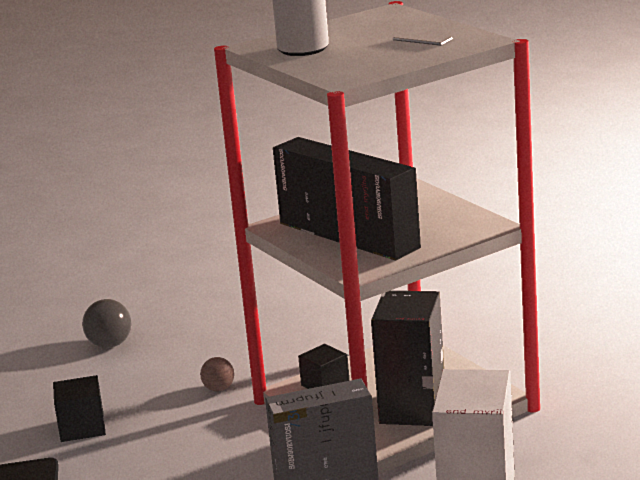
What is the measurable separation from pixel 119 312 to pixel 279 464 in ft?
1.726

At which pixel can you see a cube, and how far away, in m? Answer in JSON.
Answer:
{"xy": [323, 367], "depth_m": 1.783}

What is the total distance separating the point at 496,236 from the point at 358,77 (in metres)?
0.248

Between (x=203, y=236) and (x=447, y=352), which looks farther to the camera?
(x=203, y=236)

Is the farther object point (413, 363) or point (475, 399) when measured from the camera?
point (413, 363)

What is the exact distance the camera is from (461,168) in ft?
8.042

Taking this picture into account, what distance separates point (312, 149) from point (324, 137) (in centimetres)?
94.8

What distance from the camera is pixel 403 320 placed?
1.672 m

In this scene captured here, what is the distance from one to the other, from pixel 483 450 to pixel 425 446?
23.1 cm

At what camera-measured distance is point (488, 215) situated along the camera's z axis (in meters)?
1.714

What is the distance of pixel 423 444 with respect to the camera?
5.539 ft

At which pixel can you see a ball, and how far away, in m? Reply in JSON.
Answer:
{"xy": [217, 374], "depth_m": 1.838}

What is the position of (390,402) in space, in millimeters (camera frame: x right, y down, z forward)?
(76, 175, 1715)

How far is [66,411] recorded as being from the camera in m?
1.769

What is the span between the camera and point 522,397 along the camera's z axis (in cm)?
175.7

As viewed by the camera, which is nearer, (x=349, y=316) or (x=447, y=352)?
(x=349, y=316)

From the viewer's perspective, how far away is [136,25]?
3368 millimetres

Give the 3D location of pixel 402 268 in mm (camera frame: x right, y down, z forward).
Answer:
(83, 29, 1608)

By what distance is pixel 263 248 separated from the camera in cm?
171.3
